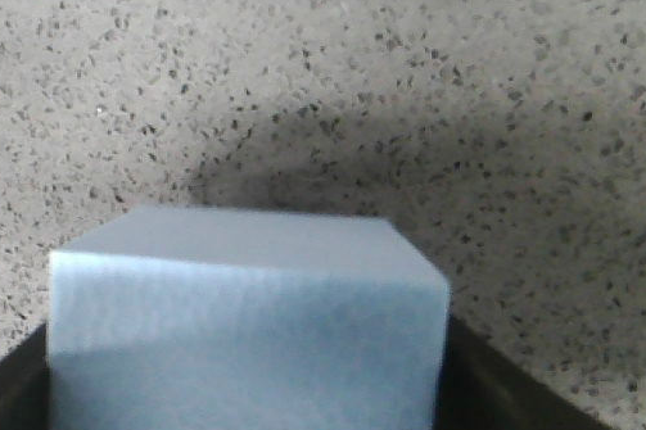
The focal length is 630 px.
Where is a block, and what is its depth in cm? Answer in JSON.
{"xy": [245, 334], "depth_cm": 8.8}
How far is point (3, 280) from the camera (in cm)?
18.3
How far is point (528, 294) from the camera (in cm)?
15.8
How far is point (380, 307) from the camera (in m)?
0.09
